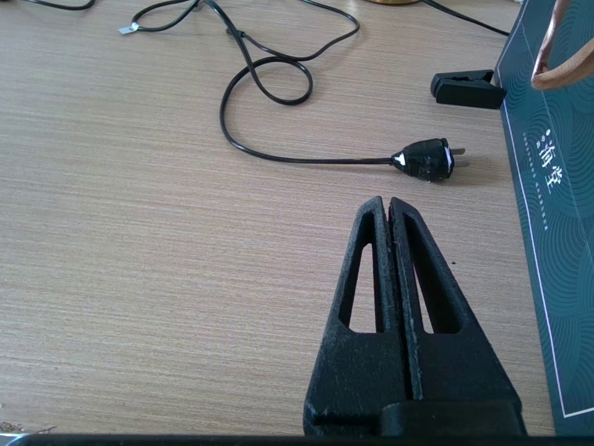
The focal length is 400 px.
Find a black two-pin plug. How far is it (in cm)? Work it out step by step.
Location: (427, 161)
Opposite edges: (425, 140), (433, 181)
Apparent span = √((433 − 425)² + (181 − 140)²) = 42 px
Physical span ≈ 3.4 cm
Depth = focal length × physical span ÷ apparent span = 400 × 3.4 ÷ 42 = 32.4 cm
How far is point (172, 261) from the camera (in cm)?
28.4
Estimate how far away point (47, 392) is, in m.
0.237
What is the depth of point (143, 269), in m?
0.279
